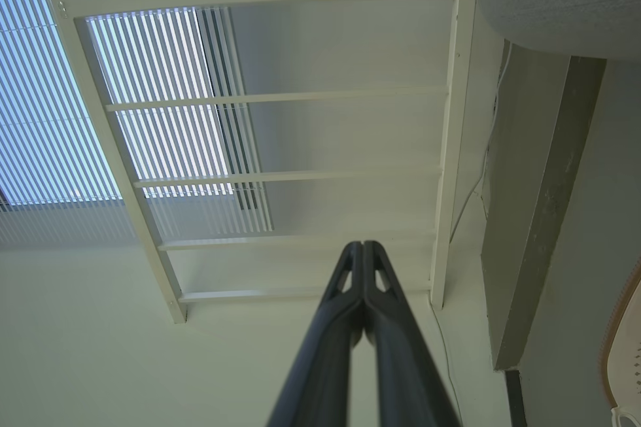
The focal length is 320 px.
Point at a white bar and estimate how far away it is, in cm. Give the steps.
Location: (403, 93)
Endpoints: (105, 107), (447, 89)
Apparent size = √((447 - 105)² + (107 - 89)²) = 342 px
Physical size ≈ 84.4 cm
Depth = focal length · physical size / apparent size = 320 · 84.4 / 342 = 79.0 cm
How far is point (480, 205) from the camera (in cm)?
114.9
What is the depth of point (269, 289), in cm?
106.9
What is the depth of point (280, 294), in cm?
106.3
